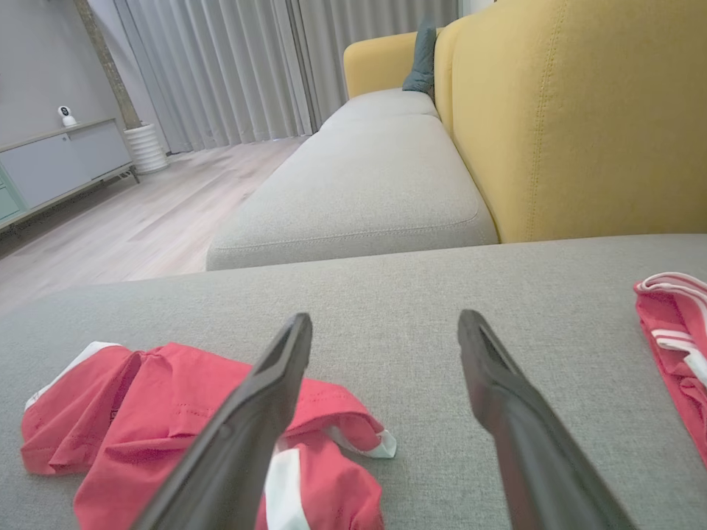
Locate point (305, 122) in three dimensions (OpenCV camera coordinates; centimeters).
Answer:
(-47.1, -140.4, 374.1)

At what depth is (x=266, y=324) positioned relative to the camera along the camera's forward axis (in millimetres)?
369

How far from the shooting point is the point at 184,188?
8.671ft

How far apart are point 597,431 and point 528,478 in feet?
0.67

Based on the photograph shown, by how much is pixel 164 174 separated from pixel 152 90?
4.059 feet

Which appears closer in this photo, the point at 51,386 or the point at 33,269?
the point at 51,386

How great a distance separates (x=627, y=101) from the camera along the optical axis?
441mm

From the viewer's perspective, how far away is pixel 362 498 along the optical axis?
0.16 meters

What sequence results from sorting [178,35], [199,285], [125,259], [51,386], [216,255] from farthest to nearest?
[178,35]
[125,259]
[216,255]
[199,285]
[51,386]

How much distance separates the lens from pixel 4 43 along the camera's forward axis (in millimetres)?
2486

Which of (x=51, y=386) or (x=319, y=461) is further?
(x=51, y=386)

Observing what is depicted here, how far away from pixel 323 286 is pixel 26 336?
0.38 meters

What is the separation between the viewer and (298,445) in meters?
0.20

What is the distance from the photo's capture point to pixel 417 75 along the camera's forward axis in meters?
2.27

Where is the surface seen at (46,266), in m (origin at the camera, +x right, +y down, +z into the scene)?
(-1.463, 0.007, 1.795)

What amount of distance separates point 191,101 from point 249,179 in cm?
184.9

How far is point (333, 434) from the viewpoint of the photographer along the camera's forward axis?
0.21m

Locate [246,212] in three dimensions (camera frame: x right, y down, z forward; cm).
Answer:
(-22.2, -10.8, 78.3)

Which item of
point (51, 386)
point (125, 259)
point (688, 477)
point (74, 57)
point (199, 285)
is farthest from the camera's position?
point (74, 57)

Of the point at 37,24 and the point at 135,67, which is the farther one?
the point at 135,67

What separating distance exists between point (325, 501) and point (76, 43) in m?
4.06

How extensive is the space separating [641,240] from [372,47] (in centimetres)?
260.3

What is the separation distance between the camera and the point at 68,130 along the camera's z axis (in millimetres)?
2482
